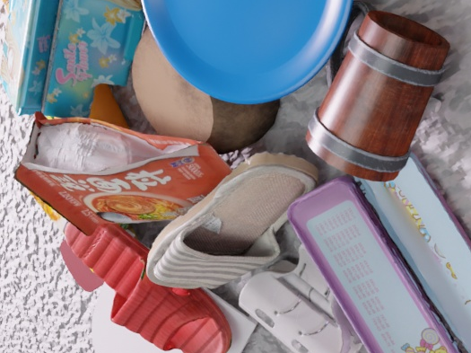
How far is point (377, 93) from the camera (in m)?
0.611
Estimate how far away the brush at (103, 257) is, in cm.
113.0
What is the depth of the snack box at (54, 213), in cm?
105.4
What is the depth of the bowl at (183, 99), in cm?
81.8
